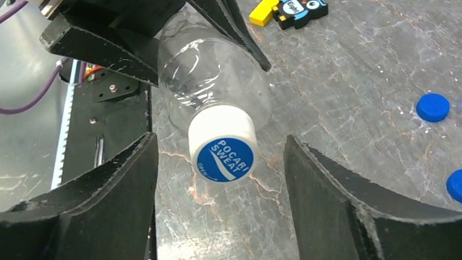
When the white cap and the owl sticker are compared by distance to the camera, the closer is the white cap.
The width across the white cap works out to 2.8 centimetres.
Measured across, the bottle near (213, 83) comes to 5.3 centimetres.
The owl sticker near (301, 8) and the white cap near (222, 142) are 38.6 centimetres apart.
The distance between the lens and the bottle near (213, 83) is 17.1 centimetres.
